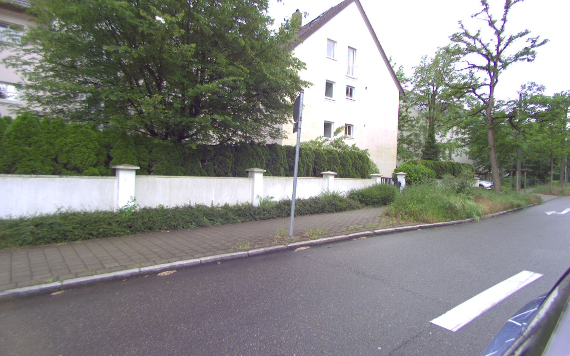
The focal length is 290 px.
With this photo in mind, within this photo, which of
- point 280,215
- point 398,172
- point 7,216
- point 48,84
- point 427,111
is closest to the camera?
point 7,216

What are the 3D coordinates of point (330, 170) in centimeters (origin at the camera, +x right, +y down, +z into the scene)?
(217, -17, 1295)

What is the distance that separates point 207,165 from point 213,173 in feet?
0.93

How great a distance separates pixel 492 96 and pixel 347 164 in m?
10.4

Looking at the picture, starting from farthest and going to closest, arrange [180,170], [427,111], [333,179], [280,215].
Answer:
[427,111]
[333,179]
[280,215]
[180,170]

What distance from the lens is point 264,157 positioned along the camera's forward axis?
1034 centimetres

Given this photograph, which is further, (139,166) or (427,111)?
(427,111)

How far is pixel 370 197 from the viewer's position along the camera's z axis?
1282cm

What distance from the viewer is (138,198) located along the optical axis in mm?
7339

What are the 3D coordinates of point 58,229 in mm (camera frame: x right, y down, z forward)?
(-4189, 996, 5553)

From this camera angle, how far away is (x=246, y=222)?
320 inches

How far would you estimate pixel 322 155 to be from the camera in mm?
12723

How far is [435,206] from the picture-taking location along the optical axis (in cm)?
947

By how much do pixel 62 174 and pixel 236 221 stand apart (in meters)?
4.18

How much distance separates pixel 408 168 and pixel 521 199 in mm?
5272

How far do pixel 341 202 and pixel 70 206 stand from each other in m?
8.39

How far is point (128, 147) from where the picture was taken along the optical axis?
296 inches

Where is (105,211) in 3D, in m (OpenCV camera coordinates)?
(-3.89, 0.80, 6.54)

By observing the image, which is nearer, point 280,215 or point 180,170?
point 180,170

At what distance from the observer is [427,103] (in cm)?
3082

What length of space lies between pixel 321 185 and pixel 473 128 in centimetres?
1257

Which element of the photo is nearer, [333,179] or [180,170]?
[180,170]

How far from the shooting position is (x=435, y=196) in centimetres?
1009
